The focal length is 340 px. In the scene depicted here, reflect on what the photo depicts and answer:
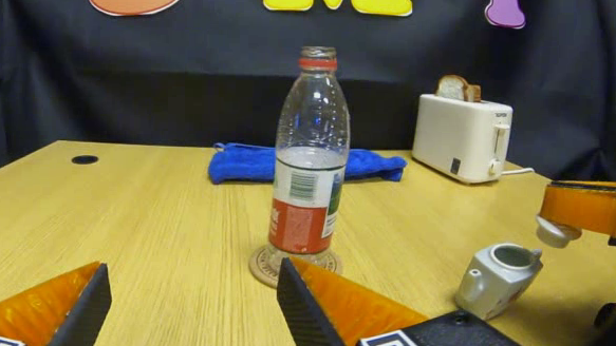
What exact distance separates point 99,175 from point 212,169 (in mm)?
177

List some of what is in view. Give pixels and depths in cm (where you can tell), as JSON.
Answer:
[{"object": "teapot lid", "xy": [553, 231]}, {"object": "water bottle", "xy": [309, 154]}, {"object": "toaster", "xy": [462, 137], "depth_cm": 54.9}, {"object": "worktop", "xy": [117, 207], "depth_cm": 35.3}, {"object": "blue cloth", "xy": [244, 164], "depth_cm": 53.5}, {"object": "coaster", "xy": [264, 267], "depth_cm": 28.1}]

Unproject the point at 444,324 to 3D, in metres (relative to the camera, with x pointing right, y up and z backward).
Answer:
(0.045, -0.051, -0.087)

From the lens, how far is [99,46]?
55.4 cm

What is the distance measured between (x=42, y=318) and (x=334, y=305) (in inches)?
3.93

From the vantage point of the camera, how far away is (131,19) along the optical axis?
55.3cm

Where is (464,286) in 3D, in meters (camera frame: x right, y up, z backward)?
(0.137, -0.108, -0.247)

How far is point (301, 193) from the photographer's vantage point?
24.1 cm

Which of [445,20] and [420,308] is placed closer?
[420,308]

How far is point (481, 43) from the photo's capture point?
2.225ft

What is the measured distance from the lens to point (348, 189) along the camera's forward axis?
0.513m

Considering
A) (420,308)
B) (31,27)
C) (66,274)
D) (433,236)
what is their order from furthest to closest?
(31,27)
(433,236)
(420,308)
(66,274)

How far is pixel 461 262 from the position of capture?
32.2 cm

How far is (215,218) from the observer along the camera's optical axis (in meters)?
0.373

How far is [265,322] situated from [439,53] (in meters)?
0.685

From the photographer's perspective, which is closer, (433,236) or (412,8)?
(433,236)

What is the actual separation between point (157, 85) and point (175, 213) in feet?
1.222

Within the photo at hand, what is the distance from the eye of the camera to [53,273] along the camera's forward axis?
21.0 cm
